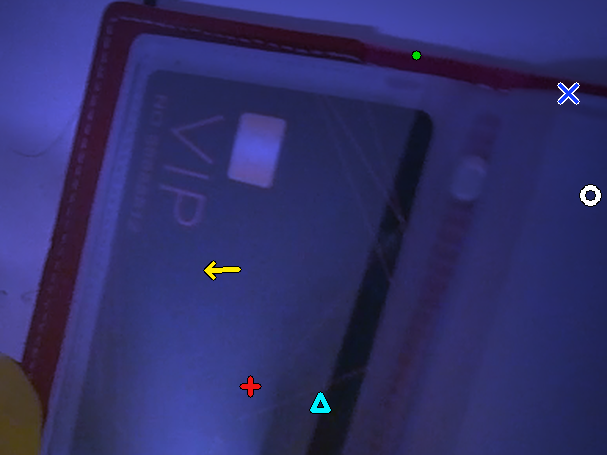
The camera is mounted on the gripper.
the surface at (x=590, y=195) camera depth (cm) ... 8
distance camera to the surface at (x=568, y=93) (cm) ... 8
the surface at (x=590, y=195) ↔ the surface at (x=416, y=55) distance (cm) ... 3
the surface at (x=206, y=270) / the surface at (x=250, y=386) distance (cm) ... 2
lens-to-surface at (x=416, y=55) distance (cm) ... 10
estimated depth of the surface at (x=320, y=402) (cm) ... 9
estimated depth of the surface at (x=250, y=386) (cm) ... 10
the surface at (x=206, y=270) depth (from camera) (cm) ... 11
